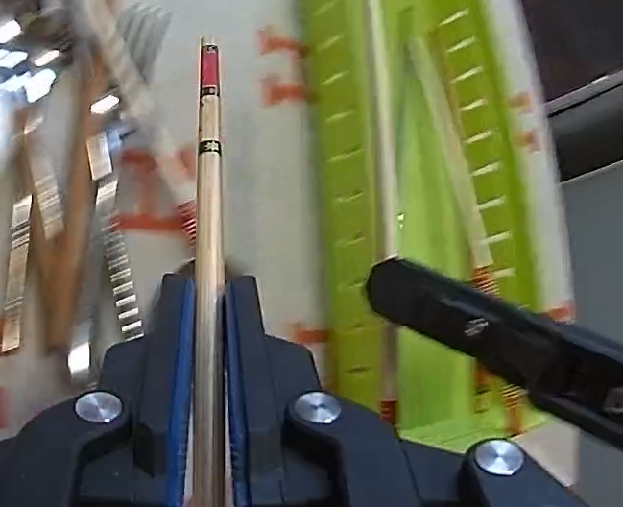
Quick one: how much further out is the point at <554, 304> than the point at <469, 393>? The point at <554, 304> sits 55 mm further back.
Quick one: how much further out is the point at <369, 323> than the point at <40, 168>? The point at <369, 323> sits 49 mm further back.
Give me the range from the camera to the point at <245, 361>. The point at <245, 361> sits about 94 mm away.
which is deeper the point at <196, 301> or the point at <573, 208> The point at <573, 208> is farther.
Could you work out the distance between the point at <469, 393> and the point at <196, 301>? ~236 mm
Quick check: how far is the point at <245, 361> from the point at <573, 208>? Roughly 726 mm in a straight line.
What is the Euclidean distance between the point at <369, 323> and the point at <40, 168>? 147 mm
